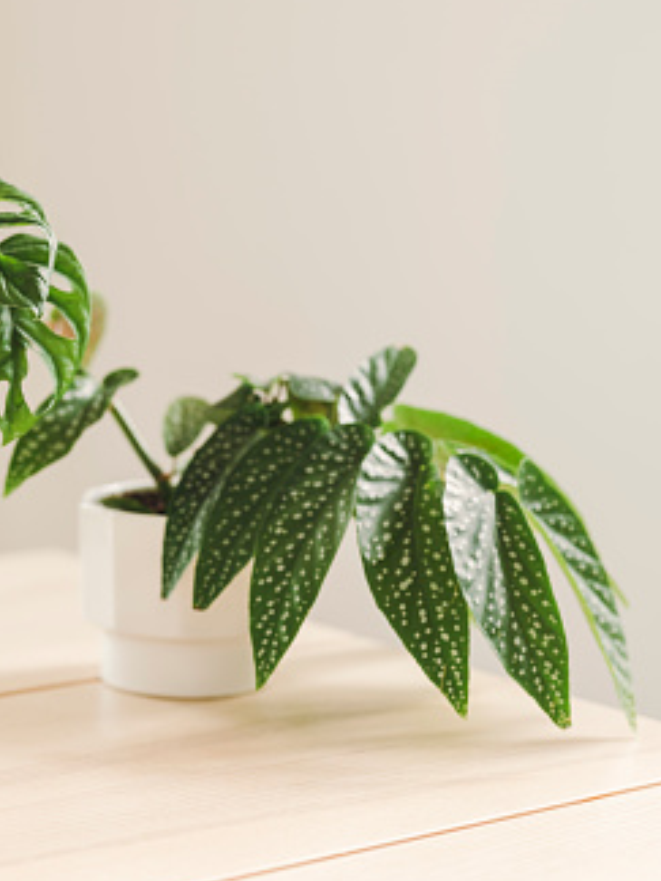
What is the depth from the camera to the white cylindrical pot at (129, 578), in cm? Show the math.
Edges: (152, 487), (153, 698)
Physical size across the view ~ 15.3 cm
Size in the image = sqrt((153 - 152)**2 + (698 - 487)**2) = 211 px
Focal length ~ 1570 px
Depth = focal length * physical size / size in the image = 1570 * 15.3 / 211 = 113.8 cm
